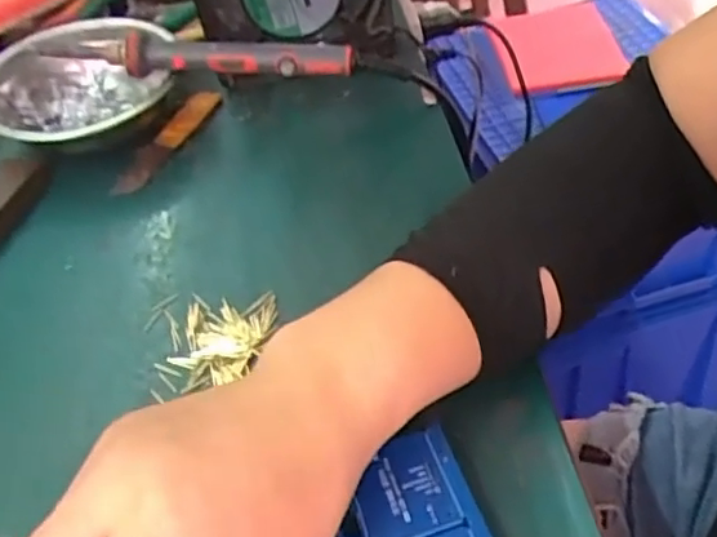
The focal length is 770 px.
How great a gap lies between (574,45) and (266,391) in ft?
3.39

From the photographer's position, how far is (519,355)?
12.48 inches

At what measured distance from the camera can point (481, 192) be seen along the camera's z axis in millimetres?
342

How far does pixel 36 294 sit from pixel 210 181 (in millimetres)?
117

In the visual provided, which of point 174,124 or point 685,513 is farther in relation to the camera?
point 174,124

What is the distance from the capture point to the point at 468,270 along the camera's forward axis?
0.33 m

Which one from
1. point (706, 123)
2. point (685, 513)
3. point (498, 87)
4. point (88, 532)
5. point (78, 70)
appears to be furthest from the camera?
point (498, 87)

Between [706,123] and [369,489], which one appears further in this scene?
[706,123]

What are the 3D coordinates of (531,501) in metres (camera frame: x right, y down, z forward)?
(0.065, 0.087, 0.285)

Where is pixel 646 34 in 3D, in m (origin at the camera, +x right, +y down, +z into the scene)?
(0.449, -0.365, 1.193)

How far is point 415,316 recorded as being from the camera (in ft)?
0.95

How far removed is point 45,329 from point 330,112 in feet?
0.72

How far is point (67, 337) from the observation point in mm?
376

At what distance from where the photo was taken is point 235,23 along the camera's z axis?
52.6 cm

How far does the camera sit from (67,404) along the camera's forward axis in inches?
13.52

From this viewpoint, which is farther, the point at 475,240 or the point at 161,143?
the point at 161,143

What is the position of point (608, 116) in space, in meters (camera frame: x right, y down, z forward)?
(0.116, -0.070, 0.356)

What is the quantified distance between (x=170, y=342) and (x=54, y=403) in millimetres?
57

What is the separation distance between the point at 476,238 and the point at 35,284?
0.776 ft

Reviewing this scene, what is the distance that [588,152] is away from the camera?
35.0 cm

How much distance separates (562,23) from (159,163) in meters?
0.86

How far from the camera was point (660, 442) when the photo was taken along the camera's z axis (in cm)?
44.6

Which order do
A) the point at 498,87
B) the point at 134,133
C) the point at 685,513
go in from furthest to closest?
the point at 498,87, the point at 134,133, the point at 685,513
